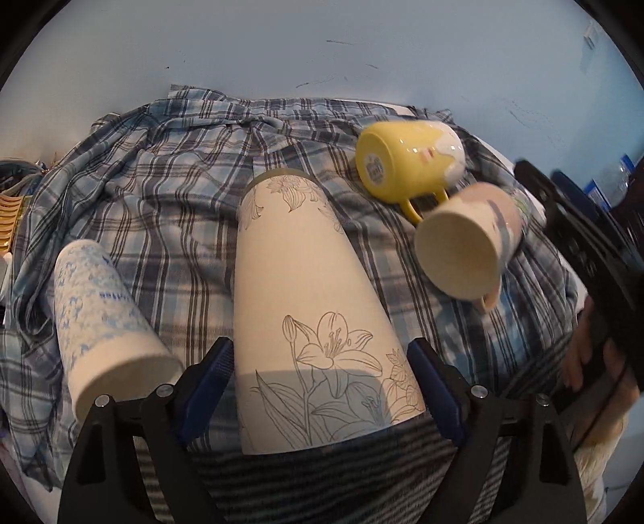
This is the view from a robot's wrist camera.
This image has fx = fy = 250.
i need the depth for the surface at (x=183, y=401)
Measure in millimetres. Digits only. 63
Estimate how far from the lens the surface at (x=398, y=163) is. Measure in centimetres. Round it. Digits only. 19
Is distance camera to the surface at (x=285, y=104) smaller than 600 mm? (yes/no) Yes
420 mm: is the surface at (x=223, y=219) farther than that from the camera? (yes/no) No
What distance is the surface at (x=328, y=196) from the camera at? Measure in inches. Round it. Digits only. 9
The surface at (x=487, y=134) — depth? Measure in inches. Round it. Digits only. 19
